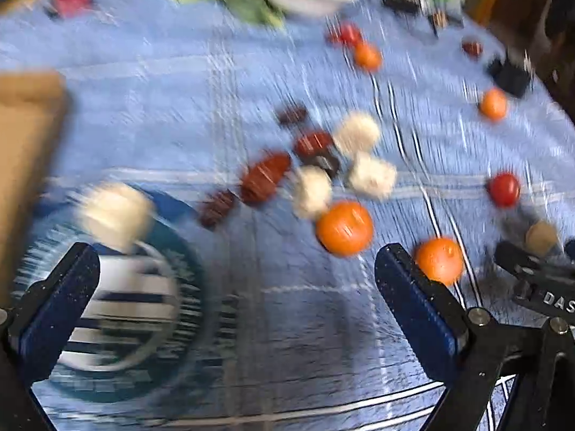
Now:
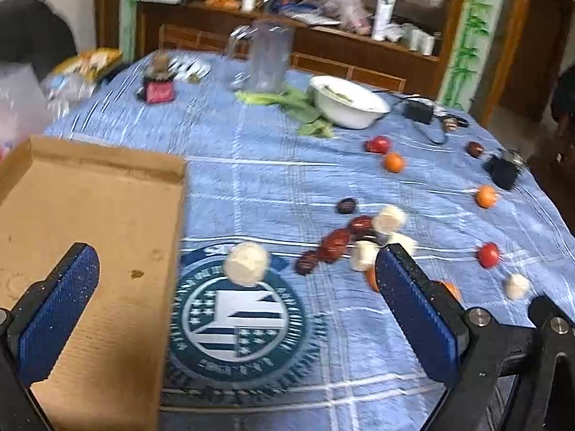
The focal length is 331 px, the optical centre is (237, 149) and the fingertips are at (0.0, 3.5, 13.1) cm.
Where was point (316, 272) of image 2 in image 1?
[233, 224]
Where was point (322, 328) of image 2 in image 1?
[231, 323]
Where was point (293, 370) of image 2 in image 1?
[180, 392]
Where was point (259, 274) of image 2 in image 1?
[139, 228]
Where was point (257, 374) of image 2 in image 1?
[122, 394]
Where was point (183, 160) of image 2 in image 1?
[58, 73]
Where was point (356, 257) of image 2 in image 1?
[299, 197]
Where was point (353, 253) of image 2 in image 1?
[296, 191]
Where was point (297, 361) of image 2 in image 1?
[186, 378]
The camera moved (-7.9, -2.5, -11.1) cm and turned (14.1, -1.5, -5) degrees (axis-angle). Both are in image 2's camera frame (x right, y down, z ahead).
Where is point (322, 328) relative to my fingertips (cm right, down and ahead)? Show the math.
Same point in image 1: (231, 323)
Lens distortion: too large to triangulate
Depth: about 23.9 cm
Right of the camera: about 7.0 cm
Down from the camera: about 14.9 cm
From the fingertips = (right, down, depth) - fingertips = (7.0, 14.9, 23.9) - (0.0, 3.5, 13.1) = (7.0, 11.4, 10.8) cm
Would the fingertips close on that exact spot? no
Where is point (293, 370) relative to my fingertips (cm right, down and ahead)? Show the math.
Same point in image 1: (180, 392)
Lens distortion: noticeable, but triangulation still works here
With the camera's turn undone = (180, 392) rotated by (-14.1, 1.5, 5) degrees = (145, 539)
Disparity in y = 539 - 370 = 169 px
Pixels from centre = 539 - 149 = 390 px
Depth = (focal length * move down - pixels from centre * move ahead) / disparity = (331 * (-2.5) - 390 * (-11.1)) / 169 = (-827.5 - (-4329)) / 169 = 3501.5 / 169 = 20.7 cm
Right of the camera: about 4.3 cm
Down from the camera: about 16.7 cm
From the fingertips = (right, down, depth) - fingertips = (4.3, 16.7, 20.7) - (0.0, 3.5, 13.1) = (4.3, 13.2, 7.6) cm
Would the fingertips close on that exact spot? no
